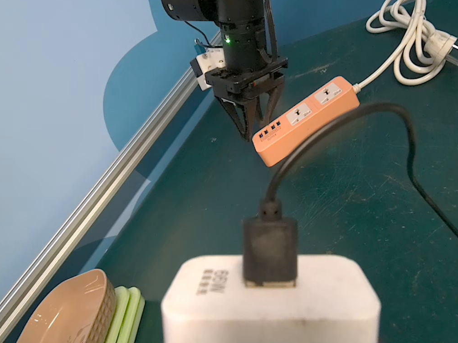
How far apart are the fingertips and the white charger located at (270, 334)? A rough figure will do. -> I'd put it at 4 cm.
